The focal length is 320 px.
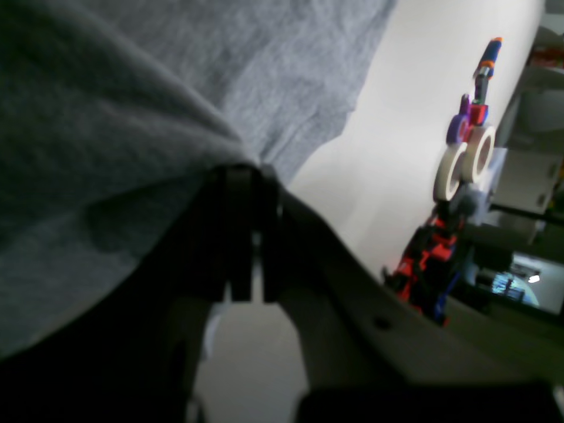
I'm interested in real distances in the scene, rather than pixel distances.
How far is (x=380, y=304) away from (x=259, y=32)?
7.03 inches

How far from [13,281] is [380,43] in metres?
0.333

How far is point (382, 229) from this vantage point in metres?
0.477

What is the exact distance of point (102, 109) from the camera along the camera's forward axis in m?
0.114

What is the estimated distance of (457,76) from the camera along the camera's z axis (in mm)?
557

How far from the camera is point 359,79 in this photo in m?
0.296

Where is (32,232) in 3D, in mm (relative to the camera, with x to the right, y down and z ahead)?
(-96, 8, 115)

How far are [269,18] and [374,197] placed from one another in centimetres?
27.5

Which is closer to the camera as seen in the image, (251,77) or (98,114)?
(98,114)

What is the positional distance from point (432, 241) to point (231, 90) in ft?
1.735

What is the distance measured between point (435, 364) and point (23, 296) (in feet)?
0.469

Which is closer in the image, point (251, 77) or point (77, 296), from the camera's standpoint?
point (77, 296)

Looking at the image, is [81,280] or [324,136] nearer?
[81,280]

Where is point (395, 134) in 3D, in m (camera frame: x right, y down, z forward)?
(0.140, -0.096, 0.415)

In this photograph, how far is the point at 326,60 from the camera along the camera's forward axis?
0.249 metres

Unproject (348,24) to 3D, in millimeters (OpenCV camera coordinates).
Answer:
(51, -147, 260)

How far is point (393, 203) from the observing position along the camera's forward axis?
48.2cm

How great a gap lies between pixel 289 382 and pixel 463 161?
0.534m

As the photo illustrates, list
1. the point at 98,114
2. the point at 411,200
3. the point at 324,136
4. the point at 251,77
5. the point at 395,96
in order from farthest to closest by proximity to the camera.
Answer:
the point at 411,200, the point at 395,96, the point at 324,136, the point at 251,77, the point at 98,114

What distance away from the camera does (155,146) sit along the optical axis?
0.401 feet

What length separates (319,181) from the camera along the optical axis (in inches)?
11.71

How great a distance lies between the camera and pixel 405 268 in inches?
22.83

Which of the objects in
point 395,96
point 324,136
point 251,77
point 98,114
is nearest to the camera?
point 98,114
